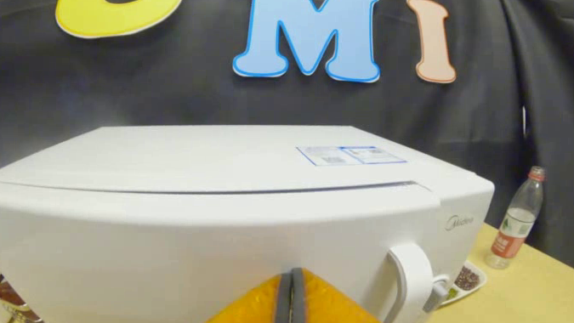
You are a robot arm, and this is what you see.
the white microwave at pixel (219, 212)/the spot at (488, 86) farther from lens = spot at (488, 86)
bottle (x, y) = (513, 221)
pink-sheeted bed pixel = Can't see any pink-sheeted bed
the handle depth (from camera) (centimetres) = 13.7
